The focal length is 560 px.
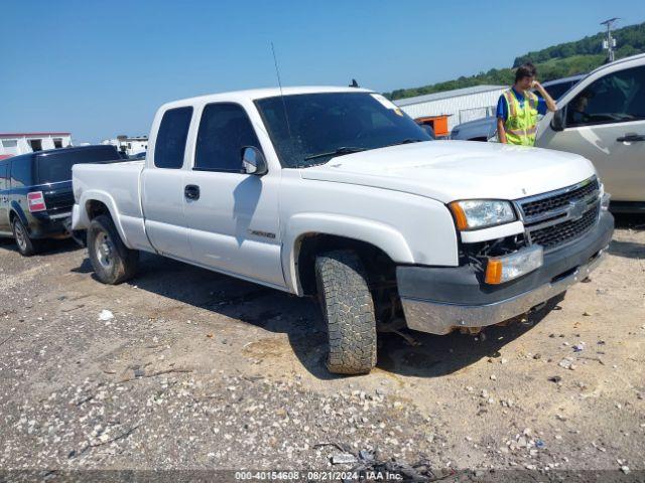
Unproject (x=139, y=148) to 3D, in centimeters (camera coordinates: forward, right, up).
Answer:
(2731, -897, 457)

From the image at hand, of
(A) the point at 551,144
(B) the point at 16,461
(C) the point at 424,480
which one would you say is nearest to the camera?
(C) the point at 424,480

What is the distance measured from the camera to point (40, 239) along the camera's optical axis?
961 centimetres

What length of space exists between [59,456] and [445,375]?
7.81ft

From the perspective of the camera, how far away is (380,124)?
453 centimetres

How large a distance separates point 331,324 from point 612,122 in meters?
4.17

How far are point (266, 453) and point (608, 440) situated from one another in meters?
1.75

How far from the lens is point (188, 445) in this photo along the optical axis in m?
3.18

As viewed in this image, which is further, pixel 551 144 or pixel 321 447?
pixel 551 144

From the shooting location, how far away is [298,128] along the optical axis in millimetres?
4145

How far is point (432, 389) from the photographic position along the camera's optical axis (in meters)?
3.43

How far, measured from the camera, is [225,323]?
4934mm

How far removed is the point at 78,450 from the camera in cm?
328

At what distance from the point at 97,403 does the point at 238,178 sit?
186cm

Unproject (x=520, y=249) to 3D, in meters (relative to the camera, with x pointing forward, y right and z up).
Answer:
(3.08, 1.10, -0.04)

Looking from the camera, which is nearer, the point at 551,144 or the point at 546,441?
the point at 546,441

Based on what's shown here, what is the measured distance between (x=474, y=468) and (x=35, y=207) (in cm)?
847

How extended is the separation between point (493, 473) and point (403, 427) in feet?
1.89

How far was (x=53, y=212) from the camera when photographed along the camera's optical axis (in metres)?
9.08

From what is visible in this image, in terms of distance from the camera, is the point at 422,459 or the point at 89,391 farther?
the point at 89,391

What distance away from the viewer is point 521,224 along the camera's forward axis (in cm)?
305

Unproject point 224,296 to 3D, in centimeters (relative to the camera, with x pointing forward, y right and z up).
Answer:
(571, -101, -56)

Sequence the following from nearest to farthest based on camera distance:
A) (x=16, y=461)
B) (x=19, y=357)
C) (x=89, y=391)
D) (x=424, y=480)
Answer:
(x=424, y=480), (x=16, y=461), (x=89, y=391), (x=19, y=357)
